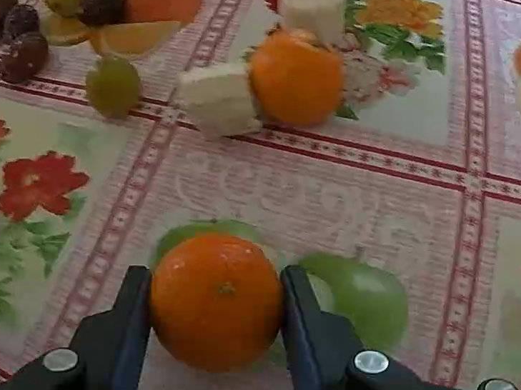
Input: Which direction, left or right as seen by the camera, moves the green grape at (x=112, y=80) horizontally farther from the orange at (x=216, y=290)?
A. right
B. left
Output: B
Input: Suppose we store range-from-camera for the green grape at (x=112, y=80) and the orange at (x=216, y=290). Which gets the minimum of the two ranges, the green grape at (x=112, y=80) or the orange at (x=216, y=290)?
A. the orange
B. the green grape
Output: A
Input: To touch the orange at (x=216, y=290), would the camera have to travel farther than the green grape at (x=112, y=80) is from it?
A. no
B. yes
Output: A
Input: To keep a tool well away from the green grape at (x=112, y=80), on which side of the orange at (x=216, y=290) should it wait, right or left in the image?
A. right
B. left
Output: A
